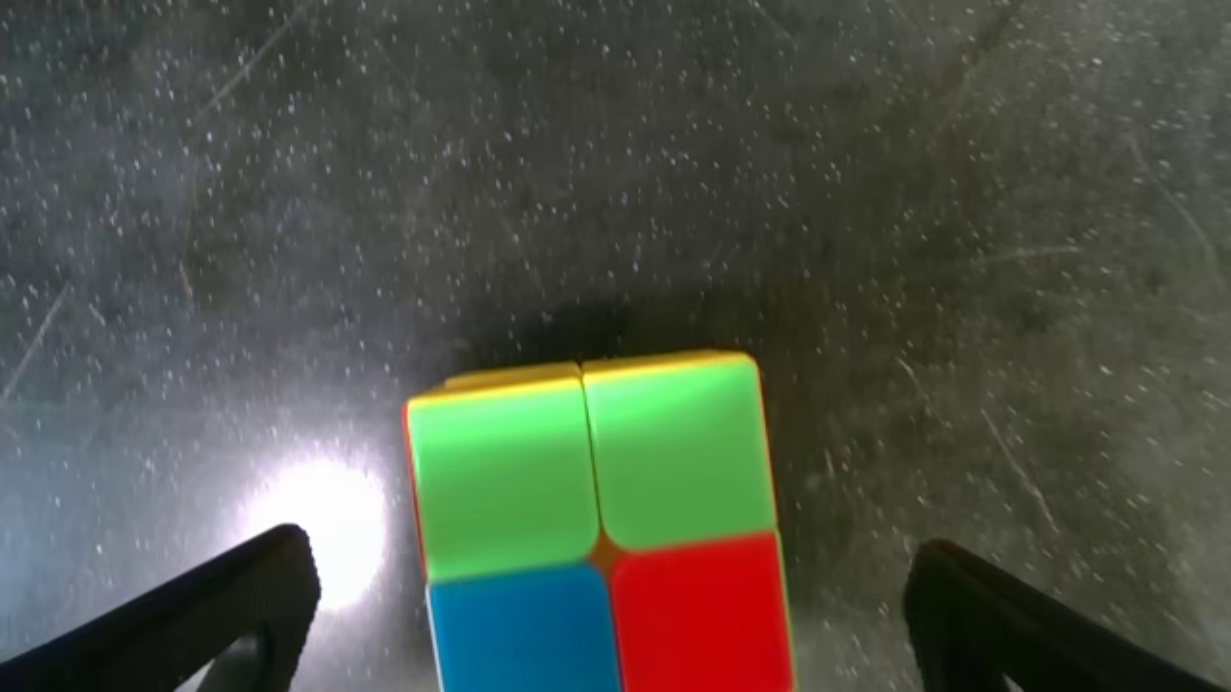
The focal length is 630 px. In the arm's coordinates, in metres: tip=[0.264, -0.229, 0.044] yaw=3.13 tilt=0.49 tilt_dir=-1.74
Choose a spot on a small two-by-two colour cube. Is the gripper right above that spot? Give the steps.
Small two-by-two colour cube: pixel (597, 519)
Spot straight below the gripper: (611, 536)
Offset right in the image ~ -0.002 m
Offset up in the image ~ 0.002 m
Image right, in the arm's axes = (cos(yaw), sin(yaw)) = (cos(3.13), sin(3.13)) = (-1.000, 0.012)
Image up, in the arm's axes = (-sin(yaw), cos(yaw)) = (-0.012, -1.000)
Move = offset right * image right + offset up * image up = -0.002 * (-1.000, 0.012) + 0.002 * (-0.012, -1.000) = (0.002, -0.002) m
New position = tip + move = (0.264, -0.229) + (0.002, -0.002) = (0.266, -0.231) m
Distance to move = sqrt(0.002**2 + (-0.002)**2) = 0.003 m
Lined up (within 0.02 m)? 0.003 < 0.02, so yes
